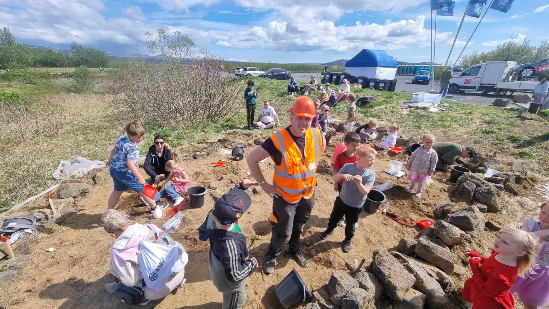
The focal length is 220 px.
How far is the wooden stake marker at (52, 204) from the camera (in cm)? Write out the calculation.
Opposite edges: (47, 194), (55, 214)
Actual size parallel to the image plane ≈ 36.4 cm
Size in pixels = √((55 − 47)² + (214 − 194)²) = 22 px
Depth = focal length × actual size ÷ size in pixels = 220 × 36.4 ÷ 22 = 364.0 cm
